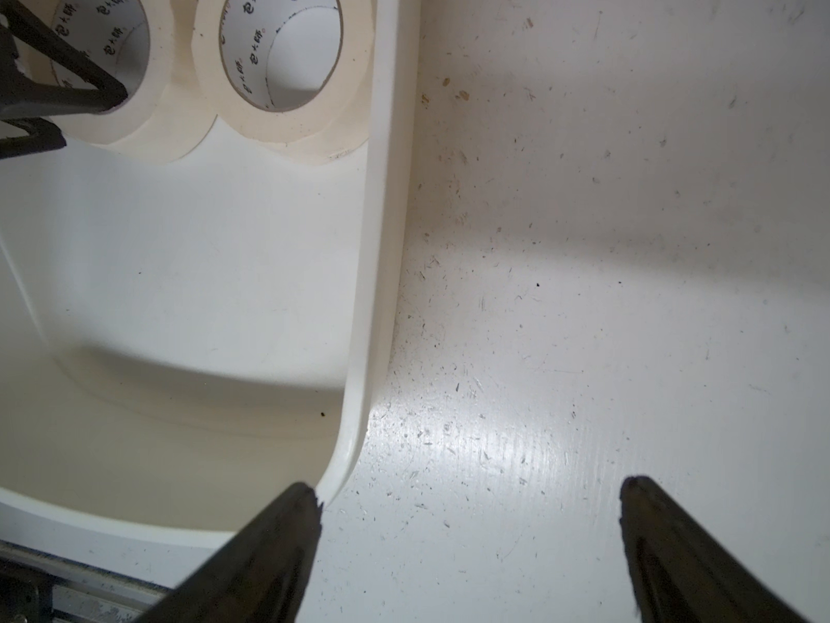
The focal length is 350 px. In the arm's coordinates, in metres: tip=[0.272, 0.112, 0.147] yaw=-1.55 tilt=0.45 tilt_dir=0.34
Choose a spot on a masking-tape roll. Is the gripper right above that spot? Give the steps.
Masking-tape roll: at (308, 122)
Going straight down, the gripper lands at: (499, 382)
Gap right in the image ≈ -0.111 m
Gap up in the image ≈ 0.146 m
Image right, in the arm's axes = (cos(yaw), sin(yaw)) = (cos(-1.55), sin(-1.55)) = (0.021, -1.000)
Image up, in the arm's axes = (-sin(yaw), cos(yaw)) = (1.000, 0.021)
Move = gap right · image right + gap up · image up = -0.111 · (0.021, -1.000) + 0.146 · (1.000, 0.021) = (0.144, 0.114) m
Goal = tip + move = (0.272, 0.112) + (0.144, 0.114) = (0.416, 0.226) m
Distance to move = √(0.144² + 0.114²) = 0.184 m
Lined up (within 0.02 m)? 0.184 ≥ 0.02, so no
